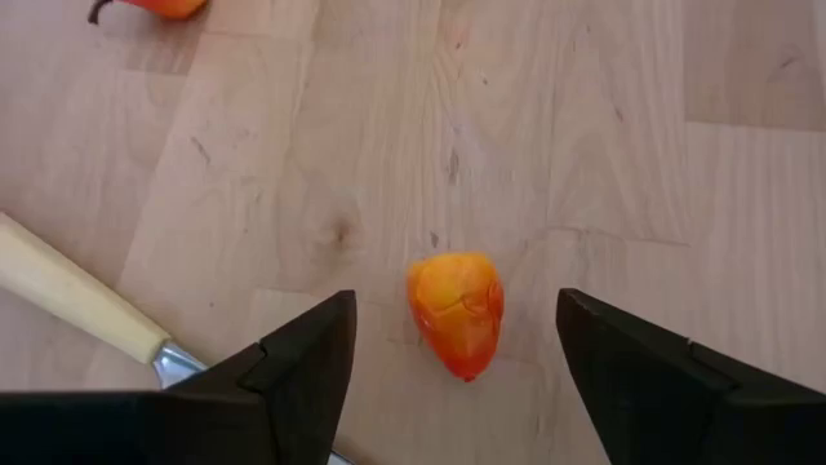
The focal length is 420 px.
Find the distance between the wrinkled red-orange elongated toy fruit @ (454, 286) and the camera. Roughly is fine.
0.11 m
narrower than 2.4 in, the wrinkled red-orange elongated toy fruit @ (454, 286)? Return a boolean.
true
